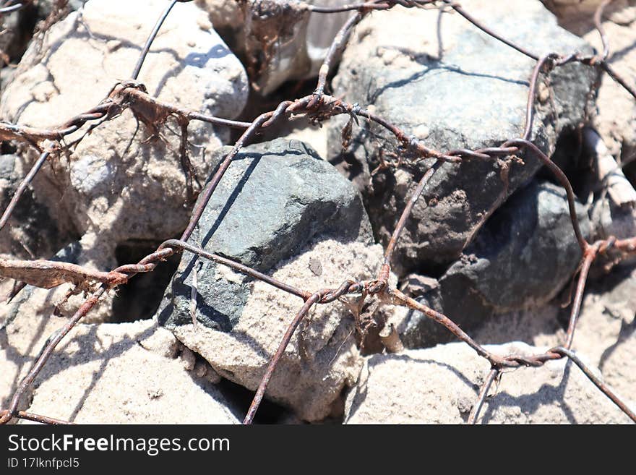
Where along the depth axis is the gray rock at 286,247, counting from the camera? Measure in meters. 0.455
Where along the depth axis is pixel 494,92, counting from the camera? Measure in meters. 0.520
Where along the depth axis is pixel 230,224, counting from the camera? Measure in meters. 0.453
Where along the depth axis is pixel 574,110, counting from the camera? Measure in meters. 0.543
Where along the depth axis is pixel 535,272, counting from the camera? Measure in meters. 0.529
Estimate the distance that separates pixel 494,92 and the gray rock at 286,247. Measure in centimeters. 14.5
